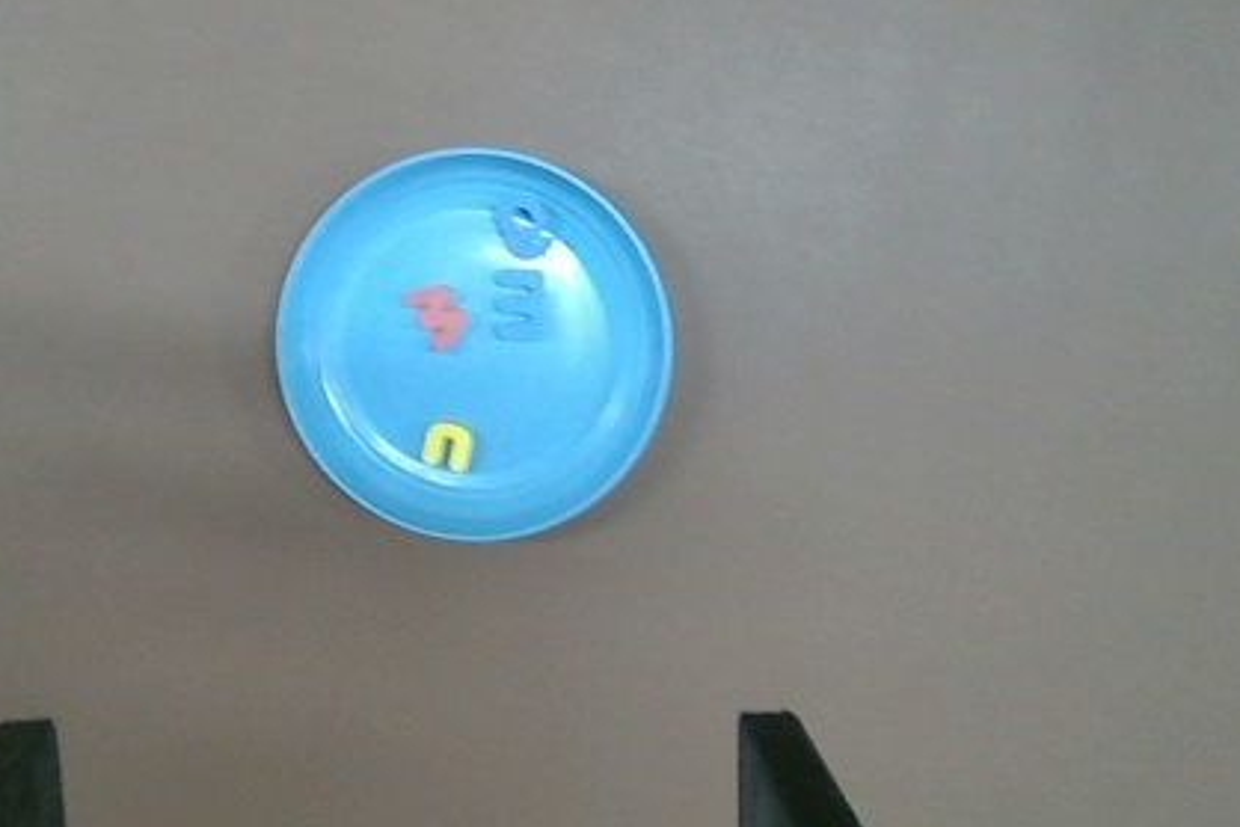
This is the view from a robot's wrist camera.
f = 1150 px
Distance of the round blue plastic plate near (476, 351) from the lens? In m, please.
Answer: 0.592m
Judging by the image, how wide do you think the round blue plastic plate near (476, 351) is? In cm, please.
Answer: 19.7cm
